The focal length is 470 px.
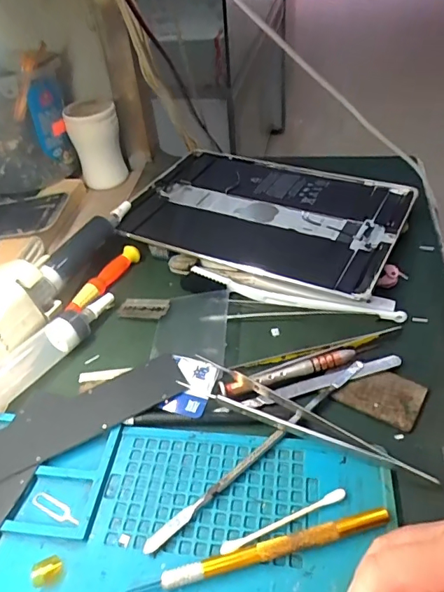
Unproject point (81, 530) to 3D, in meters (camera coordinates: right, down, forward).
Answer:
(-0.074, 0.124, 0.249)

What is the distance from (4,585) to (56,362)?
5.71 inches

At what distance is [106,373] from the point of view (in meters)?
0.33

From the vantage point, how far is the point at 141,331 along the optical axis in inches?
14.16

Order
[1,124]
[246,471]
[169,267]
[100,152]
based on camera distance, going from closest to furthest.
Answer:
[246,471] < [169,267] < [1,124] < [100,152]

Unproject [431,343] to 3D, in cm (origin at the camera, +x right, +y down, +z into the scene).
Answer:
(14.3, 3.3, 32.5)

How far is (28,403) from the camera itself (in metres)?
0.31

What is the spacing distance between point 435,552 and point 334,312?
0.606 feet

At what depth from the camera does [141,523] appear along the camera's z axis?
9.98 inches

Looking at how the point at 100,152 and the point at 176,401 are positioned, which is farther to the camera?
the point at 100,152

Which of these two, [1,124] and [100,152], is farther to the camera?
[100,152]

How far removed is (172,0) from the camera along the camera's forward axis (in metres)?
1.10

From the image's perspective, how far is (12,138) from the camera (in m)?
0.47

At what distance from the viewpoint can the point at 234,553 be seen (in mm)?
234

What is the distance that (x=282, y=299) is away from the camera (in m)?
0.36

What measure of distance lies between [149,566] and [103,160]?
400 millimetres

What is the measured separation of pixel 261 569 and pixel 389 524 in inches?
2.65

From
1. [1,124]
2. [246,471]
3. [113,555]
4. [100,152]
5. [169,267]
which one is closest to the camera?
[113,555]

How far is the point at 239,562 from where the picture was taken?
9.05 inches

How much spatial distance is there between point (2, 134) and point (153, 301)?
0.798ft

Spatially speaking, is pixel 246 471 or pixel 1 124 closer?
pixel 246 471

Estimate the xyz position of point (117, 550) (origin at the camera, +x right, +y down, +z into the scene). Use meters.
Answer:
(-0.054, 0.131, 0.244)

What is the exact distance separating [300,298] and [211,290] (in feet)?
0.23
